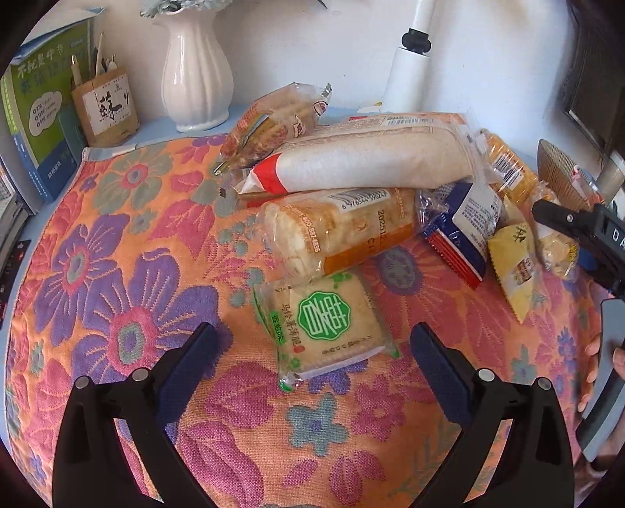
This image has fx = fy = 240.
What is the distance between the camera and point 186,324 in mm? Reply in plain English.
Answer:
Point 186,324 sits about 112 mm away.
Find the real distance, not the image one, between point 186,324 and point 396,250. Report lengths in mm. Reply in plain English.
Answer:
Around 136 mm, point to point.
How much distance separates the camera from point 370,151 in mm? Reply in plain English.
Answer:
Somewhere near 105 mm.
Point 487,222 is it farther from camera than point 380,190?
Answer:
yes
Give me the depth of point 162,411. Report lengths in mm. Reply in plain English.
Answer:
54 mm or so.
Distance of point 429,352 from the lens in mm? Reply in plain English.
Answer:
It's 87 mm away.
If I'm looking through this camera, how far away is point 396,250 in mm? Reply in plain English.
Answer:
I'd estimate 153 mm.
